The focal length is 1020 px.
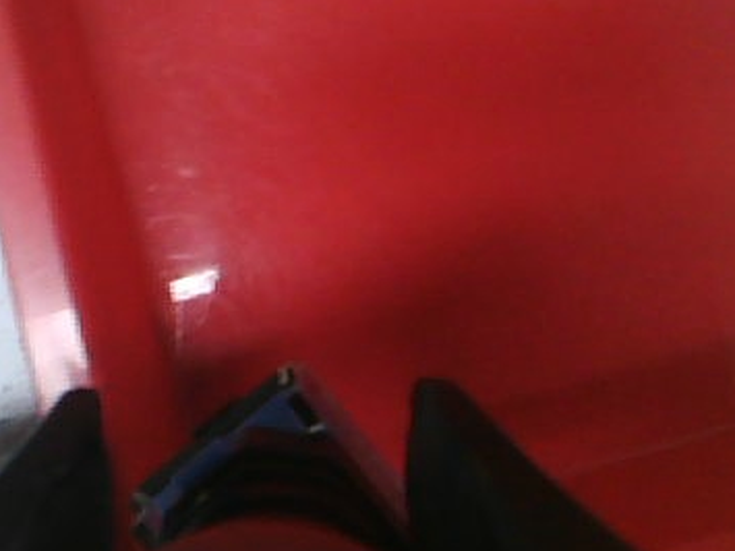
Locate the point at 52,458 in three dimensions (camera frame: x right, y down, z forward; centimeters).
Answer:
(-2.9, 1.7, 9.4)

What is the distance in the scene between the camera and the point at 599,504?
230 millimetres

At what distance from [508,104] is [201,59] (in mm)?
73

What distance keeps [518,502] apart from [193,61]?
0.556 feet

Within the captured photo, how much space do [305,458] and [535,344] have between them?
130 mm

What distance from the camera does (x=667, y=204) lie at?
246 millimetres

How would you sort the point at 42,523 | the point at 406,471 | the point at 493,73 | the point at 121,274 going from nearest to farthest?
the point at 42,523, the point at 406,471, the point at 121,274, the point at 493,73

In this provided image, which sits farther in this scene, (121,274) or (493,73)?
(493,73)

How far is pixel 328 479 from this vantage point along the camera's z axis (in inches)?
4.45

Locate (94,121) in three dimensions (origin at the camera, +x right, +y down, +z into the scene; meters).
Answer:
(-0.062, -0.035, 0.227)

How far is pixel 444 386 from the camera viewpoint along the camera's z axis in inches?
4.59

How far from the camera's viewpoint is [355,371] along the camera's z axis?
0.237 metres

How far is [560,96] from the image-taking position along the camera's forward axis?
24.3cm

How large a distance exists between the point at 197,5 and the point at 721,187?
12.9cm

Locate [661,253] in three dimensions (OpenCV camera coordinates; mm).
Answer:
(67, -5, 246)

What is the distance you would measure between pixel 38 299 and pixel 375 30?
101 mm

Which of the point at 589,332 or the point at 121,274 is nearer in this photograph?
the point at 121,274

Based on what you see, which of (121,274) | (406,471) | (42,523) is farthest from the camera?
(121,274)

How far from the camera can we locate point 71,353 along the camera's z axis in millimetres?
198

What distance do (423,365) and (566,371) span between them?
0.107 ft

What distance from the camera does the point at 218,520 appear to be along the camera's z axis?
9.4 centimetres

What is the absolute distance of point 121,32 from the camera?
0.234 meters
